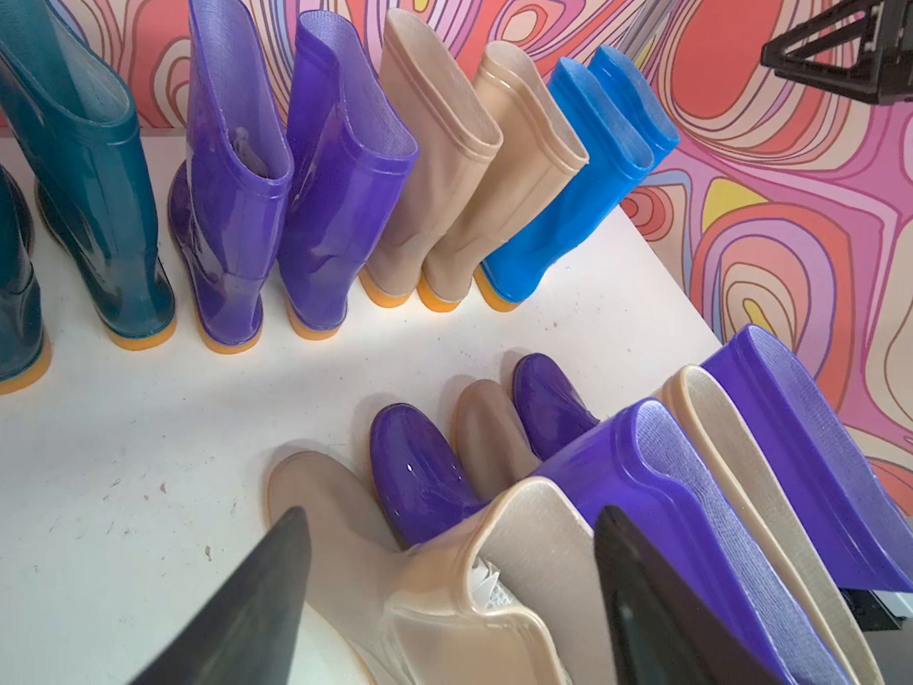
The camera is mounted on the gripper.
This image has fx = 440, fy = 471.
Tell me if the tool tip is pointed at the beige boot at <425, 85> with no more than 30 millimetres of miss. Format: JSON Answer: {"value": false}
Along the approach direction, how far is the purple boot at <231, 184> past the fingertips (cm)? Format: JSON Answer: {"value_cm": 19.4}
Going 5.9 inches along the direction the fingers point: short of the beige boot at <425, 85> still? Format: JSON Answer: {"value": true}
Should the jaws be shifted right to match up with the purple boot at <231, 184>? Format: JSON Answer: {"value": false}
